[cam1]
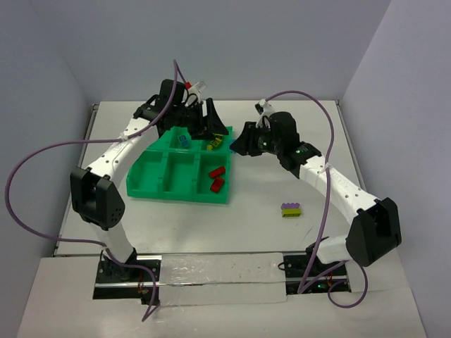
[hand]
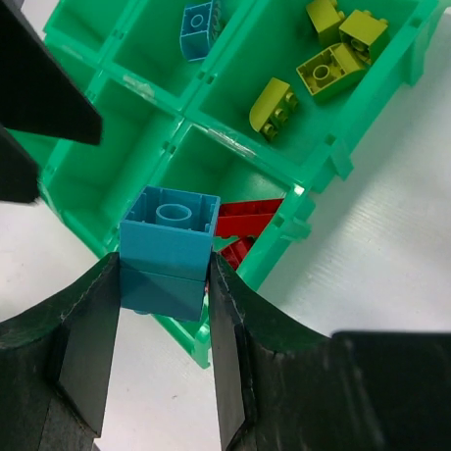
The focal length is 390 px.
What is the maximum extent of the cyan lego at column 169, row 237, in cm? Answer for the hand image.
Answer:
4.8 centimetres.
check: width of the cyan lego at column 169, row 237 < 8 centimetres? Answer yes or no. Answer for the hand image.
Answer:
Yes.
